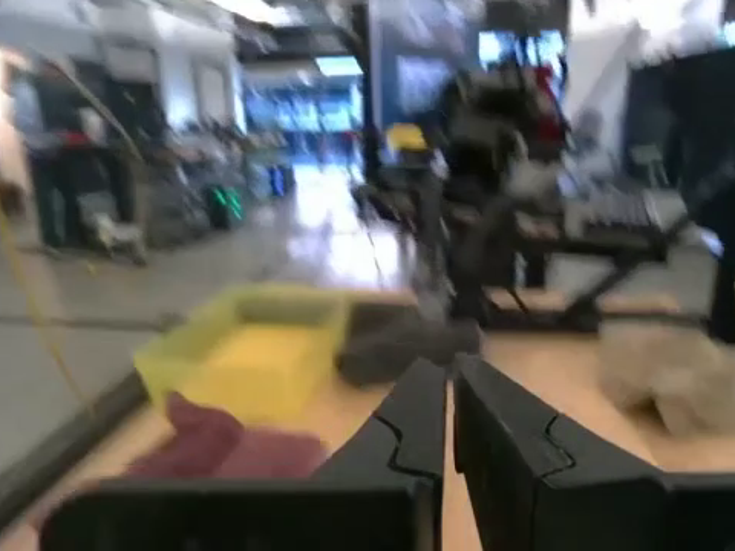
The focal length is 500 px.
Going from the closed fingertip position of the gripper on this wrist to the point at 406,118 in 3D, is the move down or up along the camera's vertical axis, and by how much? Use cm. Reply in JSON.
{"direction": "up", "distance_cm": 41.5}

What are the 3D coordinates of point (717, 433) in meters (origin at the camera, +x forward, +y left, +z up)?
(0.477, -0.356, -0.161)

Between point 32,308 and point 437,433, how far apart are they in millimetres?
3885

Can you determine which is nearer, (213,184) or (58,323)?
(58,323)

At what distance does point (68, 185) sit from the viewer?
4294mm

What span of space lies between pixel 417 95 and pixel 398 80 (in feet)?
0.353

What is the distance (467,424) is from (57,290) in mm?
4208

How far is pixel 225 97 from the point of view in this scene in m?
5.223

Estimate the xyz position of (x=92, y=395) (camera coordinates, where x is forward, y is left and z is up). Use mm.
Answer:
(2257, 1216, -535)

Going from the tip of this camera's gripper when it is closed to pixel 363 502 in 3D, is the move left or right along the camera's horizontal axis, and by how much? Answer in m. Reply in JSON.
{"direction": "left", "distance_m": 0.017}

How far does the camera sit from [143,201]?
14.792ft

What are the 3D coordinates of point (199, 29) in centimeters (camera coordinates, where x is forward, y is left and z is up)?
(505.2, 166.4, 245.4)

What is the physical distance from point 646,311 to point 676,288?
0.187 m

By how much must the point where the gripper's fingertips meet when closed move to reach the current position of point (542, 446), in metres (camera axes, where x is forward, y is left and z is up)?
(-0.045, -0.006, -0.002)

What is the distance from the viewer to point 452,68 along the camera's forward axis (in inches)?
56.66

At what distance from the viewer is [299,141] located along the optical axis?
5.332 metres

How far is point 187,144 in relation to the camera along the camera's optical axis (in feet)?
15.876

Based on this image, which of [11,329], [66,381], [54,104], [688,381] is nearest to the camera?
[688,381]

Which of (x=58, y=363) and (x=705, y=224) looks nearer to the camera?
(x=705, y=224)

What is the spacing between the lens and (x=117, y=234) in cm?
433.5

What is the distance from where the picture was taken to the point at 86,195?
435.0cm

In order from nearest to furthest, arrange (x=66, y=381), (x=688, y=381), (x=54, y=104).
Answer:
(x=688, y=381) < (x=66, y=381) < (x=54, y=104)

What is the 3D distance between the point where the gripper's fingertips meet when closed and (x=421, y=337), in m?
0.501

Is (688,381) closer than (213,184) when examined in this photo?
Yes

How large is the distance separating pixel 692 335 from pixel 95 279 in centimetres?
411.4

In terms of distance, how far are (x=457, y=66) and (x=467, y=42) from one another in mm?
110

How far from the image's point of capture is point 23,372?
8.171ft
